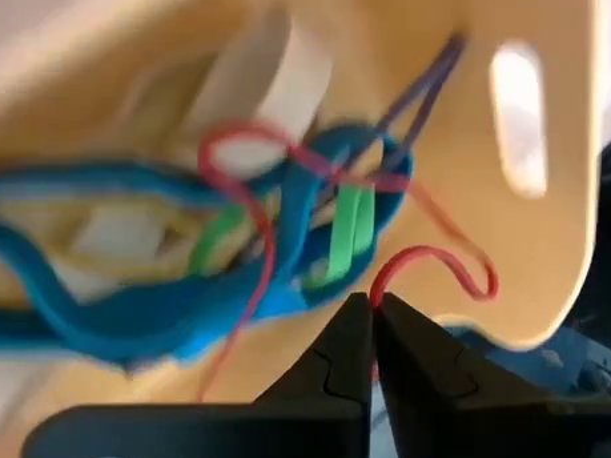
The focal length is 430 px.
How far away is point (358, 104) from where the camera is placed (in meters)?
0.159

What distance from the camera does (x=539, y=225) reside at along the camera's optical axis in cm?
13.3

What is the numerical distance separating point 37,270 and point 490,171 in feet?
0.441

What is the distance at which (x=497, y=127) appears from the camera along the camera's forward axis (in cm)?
12.3

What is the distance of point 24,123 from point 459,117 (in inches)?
4.99

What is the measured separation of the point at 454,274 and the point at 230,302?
8.8 centimetres

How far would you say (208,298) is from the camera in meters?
0.129

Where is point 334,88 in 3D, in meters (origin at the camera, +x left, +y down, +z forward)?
(-0.011, -0.050, 0.152)

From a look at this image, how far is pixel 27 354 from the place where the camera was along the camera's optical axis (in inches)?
5.05

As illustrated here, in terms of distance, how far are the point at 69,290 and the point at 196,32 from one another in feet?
0.264

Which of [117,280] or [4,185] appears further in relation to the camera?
[117,280]

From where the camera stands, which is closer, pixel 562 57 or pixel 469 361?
pixel 469 361

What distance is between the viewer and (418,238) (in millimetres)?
181

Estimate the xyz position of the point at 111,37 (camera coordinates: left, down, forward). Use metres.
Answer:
(0.052, -0.052, 0.119)

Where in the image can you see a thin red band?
(427, 250)

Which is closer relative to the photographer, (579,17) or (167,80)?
(579,17)

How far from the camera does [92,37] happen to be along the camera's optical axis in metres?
0.120

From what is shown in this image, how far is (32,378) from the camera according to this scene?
0.450 ft
